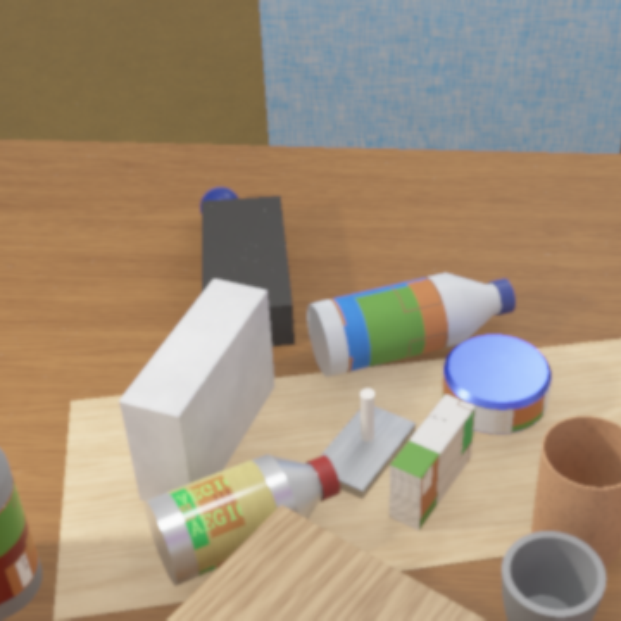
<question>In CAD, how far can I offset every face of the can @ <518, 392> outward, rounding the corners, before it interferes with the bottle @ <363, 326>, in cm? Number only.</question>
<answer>1</answer>
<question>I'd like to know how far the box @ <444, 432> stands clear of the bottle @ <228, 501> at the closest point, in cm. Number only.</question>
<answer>3</answer>
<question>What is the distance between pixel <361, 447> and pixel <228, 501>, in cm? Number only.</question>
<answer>13</answer>
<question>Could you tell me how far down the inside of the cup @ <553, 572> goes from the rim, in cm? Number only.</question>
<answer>5</answer>
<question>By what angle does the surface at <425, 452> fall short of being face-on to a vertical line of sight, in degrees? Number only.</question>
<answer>1</answer>
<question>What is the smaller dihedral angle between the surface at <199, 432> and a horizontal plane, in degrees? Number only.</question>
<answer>90</answer>
